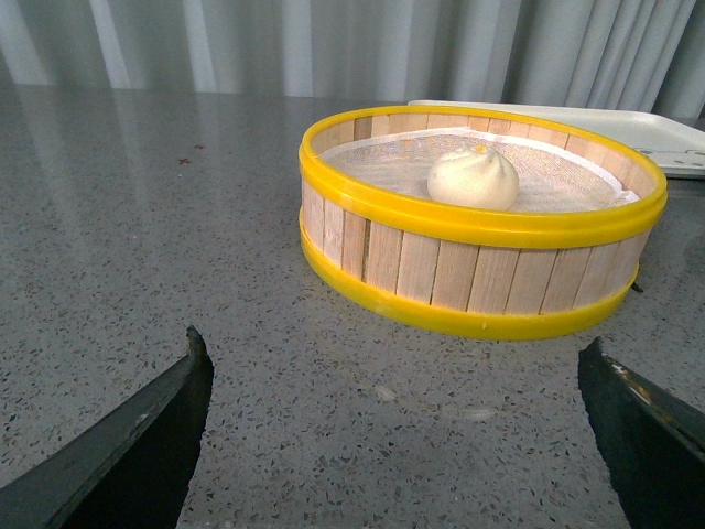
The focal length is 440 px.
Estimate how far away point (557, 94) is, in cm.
71.2
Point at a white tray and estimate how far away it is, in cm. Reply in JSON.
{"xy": [649, 139], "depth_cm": 60.0}
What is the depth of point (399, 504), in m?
0.144
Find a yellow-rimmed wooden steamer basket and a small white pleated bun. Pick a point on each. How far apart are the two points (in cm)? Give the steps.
Yellow-rimmed wooden steamer basket: at (473, 270), depth ≈ 19.8 cm
Small white pleated bun: at (473, 180), depth ≈ 26.0 cm
Difference across the image ≈ 5.6 cm
Depth difference = 26.0 − 19.8 = 6.2 cm
Total distance = √(difference across the image² + depth difference²) = √(5.6² + 6.2²) = 8.4 cm
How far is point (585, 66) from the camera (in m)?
0.687
